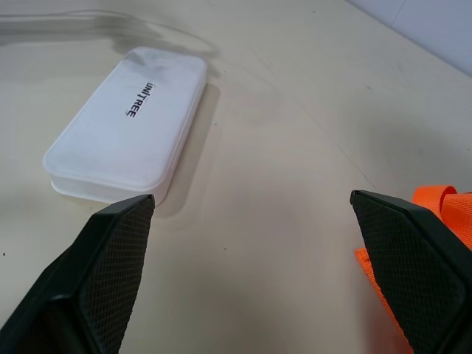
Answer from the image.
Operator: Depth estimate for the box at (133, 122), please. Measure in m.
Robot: 0.214 m
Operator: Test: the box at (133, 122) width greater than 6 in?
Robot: no
